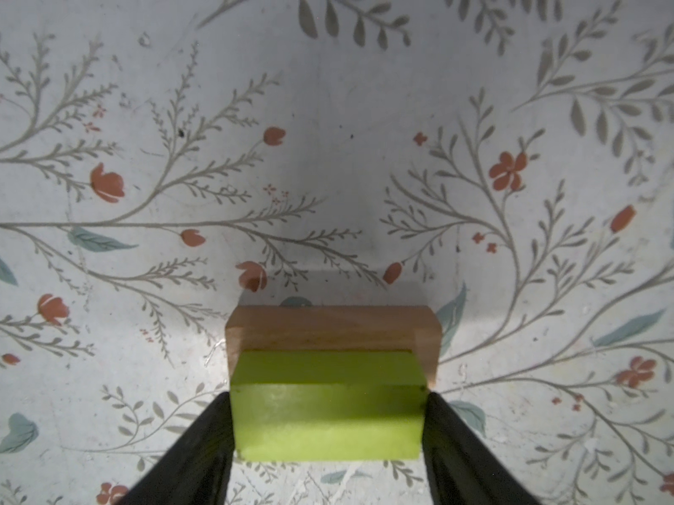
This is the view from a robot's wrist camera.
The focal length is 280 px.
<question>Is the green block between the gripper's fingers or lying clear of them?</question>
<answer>Between the fingers</answer>
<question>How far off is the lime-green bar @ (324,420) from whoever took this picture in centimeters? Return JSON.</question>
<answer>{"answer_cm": 8.7}</answer>
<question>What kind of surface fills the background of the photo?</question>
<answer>It is a pale, whitish surface printed with a botanical design.</answer>
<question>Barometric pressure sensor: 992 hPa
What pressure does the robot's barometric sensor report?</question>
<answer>The barometric sensor reports a pressure of 992 hPa.</answer>
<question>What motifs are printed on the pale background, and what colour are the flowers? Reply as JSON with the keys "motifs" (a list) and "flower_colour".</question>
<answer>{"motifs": ["flowers", "leaves", "branches"], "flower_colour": "red-orange"}</answer>
